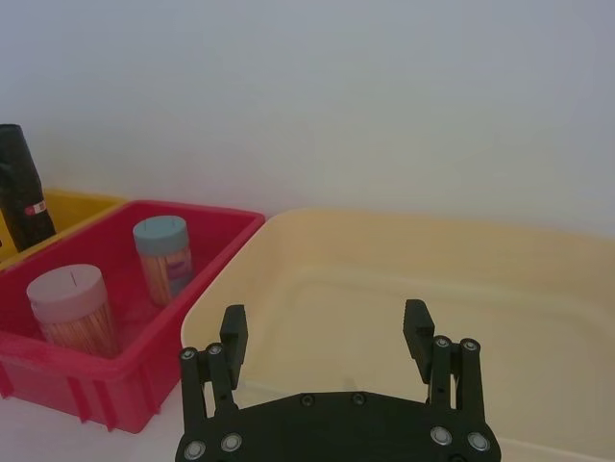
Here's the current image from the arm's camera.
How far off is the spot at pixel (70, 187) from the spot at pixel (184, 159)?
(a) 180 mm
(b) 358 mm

(a)

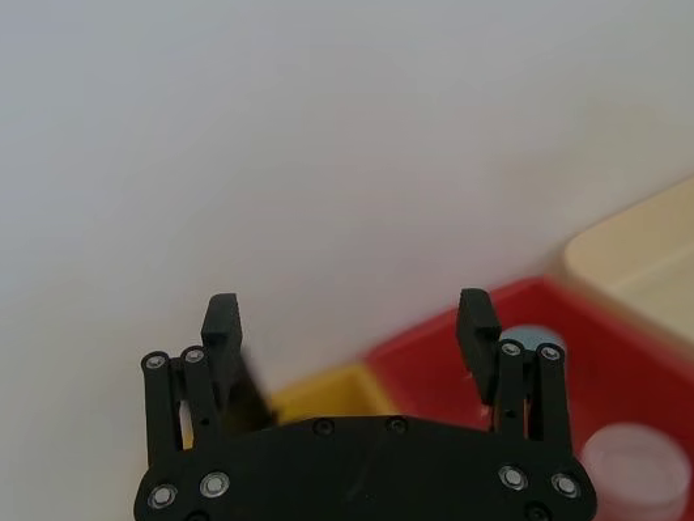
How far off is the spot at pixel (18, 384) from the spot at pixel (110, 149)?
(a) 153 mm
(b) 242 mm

(a)

